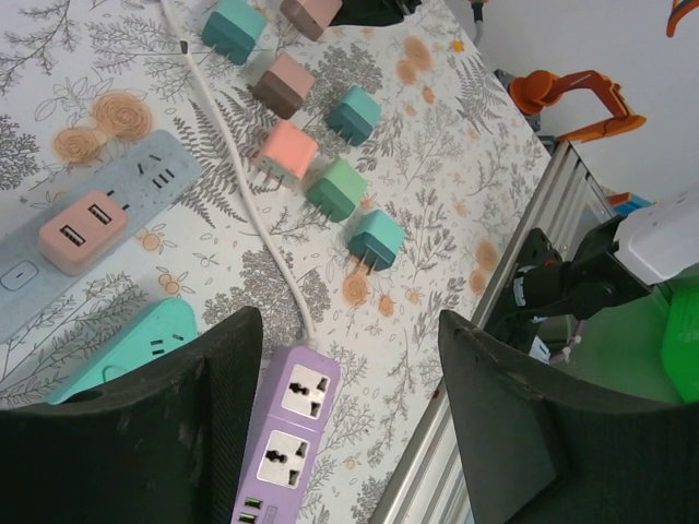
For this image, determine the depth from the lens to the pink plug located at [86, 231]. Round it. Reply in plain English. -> The pink plug located at [86, 231] is at a depth of 0.23 m.
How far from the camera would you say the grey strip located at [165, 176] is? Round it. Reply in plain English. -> The grey strip located at [165, 176] sits 0.30 m from the camera.
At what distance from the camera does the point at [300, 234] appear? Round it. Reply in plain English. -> From the lens, the point at [300, 234] is about 0.39 m away.
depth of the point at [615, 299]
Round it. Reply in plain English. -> The distance from the camera to the point at [615, 299] comes out to 0.43 m.
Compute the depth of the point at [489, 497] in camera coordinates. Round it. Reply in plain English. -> The point at [489, 497] appears at a camera distance of 0.09 m.
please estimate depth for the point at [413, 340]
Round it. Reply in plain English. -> The picture puts the point at [413, 340] at a depth of 0.43 m.
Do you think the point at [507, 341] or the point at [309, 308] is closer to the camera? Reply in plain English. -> Weighing the point at [507, 341] against the point at [309, 308] for camera distance, the nearer is the point at [309, 308].
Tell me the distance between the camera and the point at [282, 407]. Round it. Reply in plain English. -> The z-distance from the camera to the point at [282, 407] is 0.31 m.
